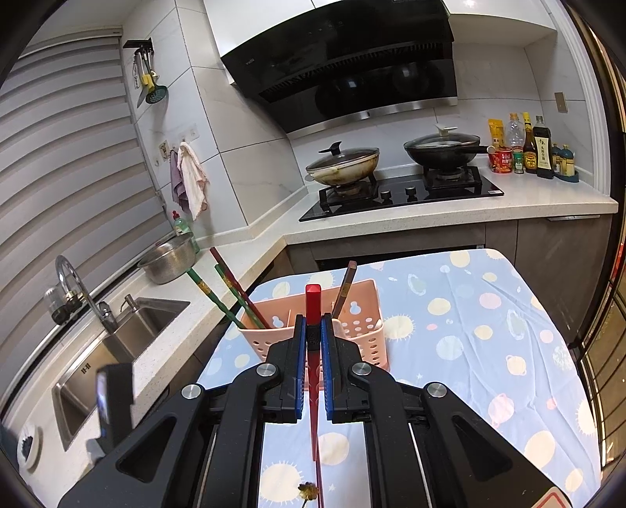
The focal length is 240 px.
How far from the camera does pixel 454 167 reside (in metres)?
0.754

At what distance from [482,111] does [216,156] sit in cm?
123.6

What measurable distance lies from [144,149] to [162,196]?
27.4 cm

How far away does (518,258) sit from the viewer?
59.1cm

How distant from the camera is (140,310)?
71.8cm

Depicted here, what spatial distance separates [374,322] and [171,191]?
1.058 meters

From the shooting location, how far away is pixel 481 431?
4.4 cm

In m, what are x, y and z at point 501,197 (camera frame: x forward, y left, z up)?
(0.587, -0.600, 0.208)

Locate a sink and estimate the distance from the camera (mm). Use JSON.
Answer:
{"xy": [117, 344], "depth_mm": 628}

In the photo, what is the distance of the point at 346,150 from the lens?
36.93 inches

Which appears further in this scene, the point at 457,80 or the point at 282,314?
the point at 457,80

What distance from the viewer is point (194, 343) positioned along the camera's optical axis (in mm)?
483

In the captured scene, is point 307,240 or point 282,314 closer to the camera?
point 282,314

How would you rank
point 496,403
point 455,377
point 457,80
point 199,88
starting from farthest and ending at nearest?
point 457,80 > point 199,88 > point 455,377 > point 496,403

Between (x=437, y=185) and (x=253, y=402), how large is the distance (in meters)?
0.938

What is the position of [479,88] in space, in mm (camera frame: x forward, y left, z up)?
(735, -802, 845)

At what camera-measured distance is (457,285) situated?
44.3 cm

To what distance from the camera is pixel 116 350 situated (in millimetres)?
619
